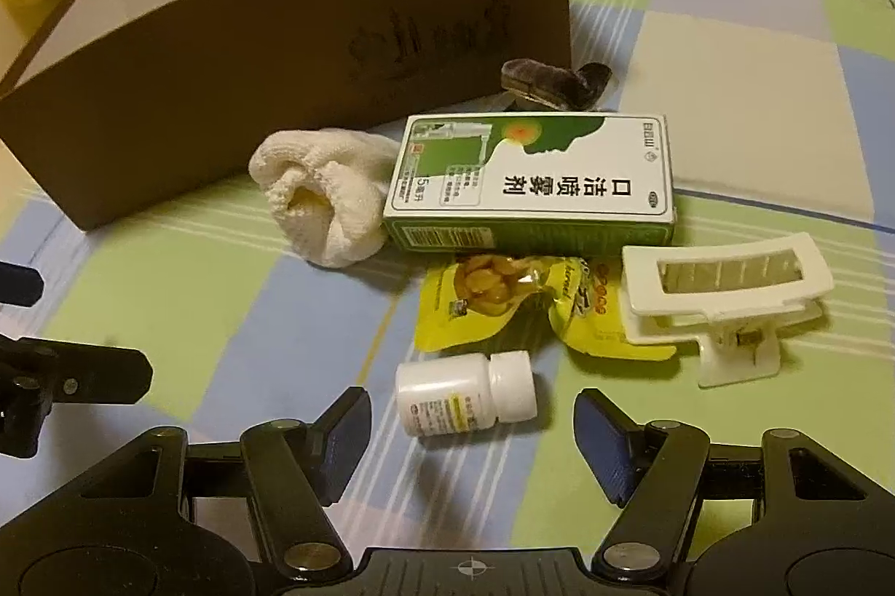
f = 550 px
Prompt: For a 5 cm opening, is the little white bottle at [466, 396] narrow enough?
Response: Yes

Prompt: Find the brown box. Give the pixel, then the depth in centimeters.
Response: [298, 57], 25.8 cm

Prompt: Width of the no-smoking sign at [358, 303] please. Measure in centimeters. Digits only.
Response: Can't see any no-smoking sign

